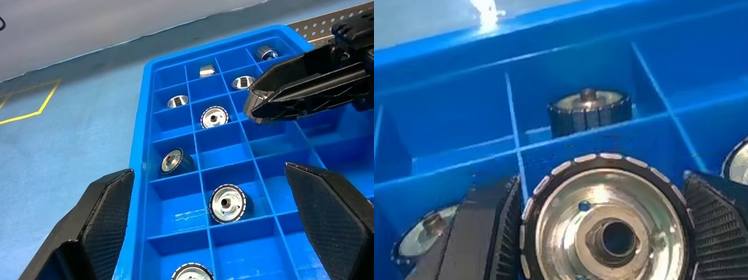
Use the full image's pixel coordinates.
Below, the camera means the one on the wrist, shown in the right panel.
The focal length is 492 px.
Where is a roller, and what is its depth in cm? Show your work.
Location: (611, 252)
Edges: (523, 252), (691, 243)
Size in pixels = sqrt((691 - 523)**2 + (252 - 243)**2) = 168 px
Physical size ~ 3.3 cm
Distance = focal length * physical size / size in pixels = 492 * 3.3 / 168 = 9.7 cm
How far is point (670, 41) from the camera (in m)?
0.191
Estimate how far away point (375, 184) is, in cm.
16.4
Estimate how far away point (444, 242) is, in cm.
7.4
